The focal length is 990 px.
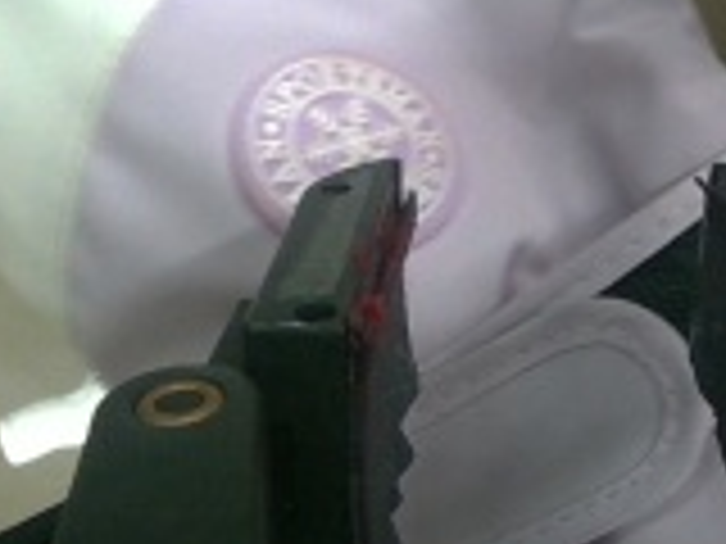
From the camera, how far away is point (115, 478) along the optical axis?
0.065 m

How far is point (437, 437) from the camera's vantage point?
0.109 m

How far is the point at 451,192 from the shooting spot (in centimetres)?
11.7

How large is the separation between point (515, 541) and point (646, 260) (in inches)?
1.34

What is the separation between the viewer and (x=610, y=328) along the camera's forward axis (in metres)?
0.108

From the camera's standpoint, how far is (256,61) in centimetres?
11.7

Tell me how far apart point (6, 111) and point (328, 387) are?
0.237 feet

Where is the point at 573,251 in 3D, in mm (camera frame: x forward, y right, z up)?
(115, 25, 2)

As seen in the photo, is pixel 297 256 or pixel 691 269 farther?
pixel 691 269

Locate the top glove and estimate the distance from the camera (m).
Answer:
[183,11], 0.117 m

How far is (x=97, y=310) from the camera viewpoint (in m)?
0.127

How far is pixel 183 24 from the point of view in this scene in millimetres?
116

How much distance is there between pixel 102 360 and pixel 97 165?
2.8 cm

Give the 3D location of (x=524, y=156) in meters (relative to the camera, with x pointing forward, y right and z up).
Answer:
(0.120, 0.020, 0.014)

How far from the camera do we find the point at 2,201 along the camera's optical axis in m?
0.130

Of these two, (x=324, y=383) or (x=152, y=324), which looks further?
(x=152, y=324)

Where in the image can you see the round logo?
[351, 142]

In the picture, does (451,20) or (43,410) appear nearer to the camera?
(451,20)

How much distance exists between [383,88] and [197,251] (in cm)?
3.0
